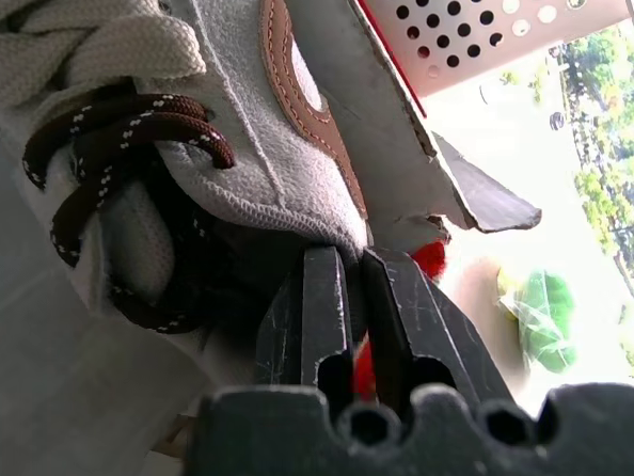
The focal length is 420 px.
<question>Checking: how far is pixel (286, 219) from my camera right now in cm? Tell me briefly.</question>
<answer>Around 8.3 centimeters.</answer>
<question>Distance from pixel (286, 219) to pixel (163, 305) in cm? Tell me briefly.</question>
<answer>3.0 centimeters or so.</answer>
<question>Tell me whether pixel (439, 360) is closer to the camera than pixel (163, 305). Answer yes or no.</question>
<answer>Yes</answer>
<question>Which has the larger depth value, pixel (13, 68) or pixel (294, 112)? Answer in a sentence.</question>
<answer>Pixel (294, 112) lies farther out.</answer>
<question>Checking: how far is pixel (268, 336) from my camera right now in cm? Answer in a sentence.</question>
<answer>The camera is 6.8 centimeters from pixel (268, 336).</answer>
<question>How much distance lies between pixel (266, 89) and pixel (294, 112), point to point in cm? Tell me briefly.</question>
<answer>About 0.8 centimeters, straight-line.</answer>
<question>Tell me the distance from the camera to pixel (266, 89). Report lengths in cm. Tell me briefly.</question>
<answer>Somewhere near 9.6 centimeters.</answer>
